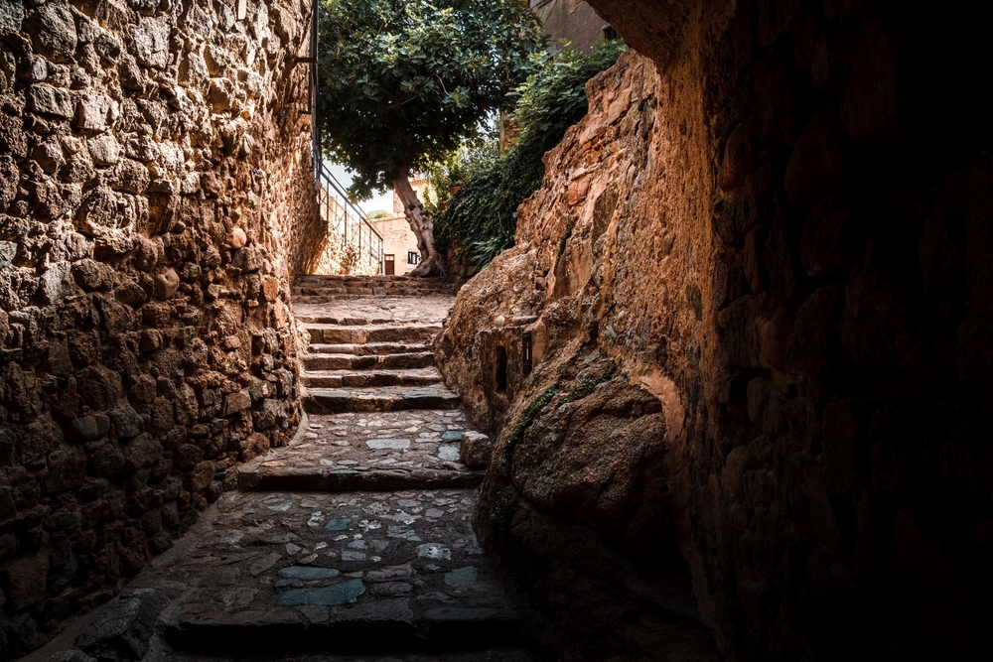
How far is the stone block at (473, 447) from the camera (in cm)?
443.8
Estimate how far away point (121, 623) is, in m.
2.631
